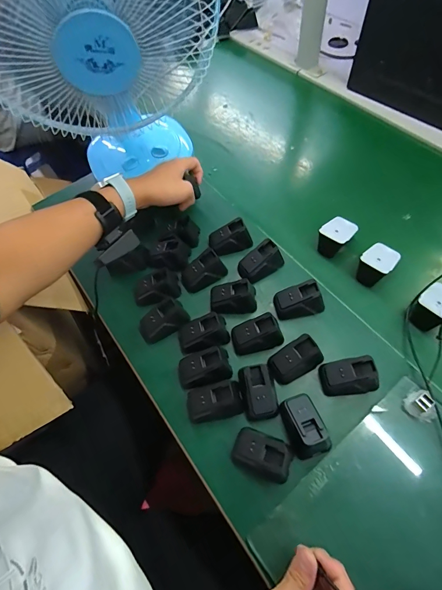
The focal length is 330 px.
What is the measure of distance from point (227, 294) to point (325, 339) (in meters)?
0.157

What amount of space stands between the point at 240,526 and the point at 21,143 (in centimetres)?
140.1

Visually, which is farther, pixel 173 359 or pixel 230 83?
pixel 230 83

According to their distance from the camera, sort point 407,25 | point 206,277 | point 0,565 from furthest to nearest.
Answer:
point 407,25, point 206,277, point 0,565

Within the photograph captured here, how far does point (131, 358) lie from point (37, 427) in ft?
0.576

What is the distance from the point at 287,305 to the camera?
466 mm

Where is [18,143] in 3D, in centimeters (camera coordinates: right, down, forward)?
(-74.9, -56.0, 120.9)

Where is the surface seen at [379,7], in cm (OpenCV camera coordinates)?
(29.2, -52.7, 59.9)

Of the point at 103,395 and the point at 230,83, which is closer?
the point at 103,395

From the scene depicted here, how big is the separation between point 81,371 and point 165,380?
301 mm

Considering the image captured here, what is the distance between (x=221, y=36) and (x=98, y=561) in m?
1.167

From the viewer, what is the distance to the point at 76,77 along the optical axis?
1.340 feet

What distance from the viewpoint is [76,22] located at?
350 mm

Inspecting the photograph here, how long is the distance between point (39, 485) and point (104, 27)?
531 mm

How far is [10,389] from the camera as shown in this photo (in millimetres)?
461

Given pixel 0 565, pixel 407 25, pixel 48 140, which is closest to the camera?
pixel 0 565

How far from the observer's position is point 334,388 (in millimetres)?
415

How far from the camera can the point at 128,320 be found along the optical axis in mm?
521

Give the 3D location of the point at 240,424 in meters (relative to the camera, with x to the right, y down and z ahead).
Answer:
(0.025, 0.165, 0.418)

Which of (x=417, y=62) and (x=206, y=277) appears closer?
(x=206, y=277)

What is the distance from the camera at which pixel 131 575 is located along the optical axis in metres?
0.397

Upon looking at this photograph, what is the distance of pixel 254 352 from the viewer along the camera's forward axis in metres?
0.462

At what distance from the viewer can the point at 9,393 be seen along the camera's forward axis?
1.512 feet
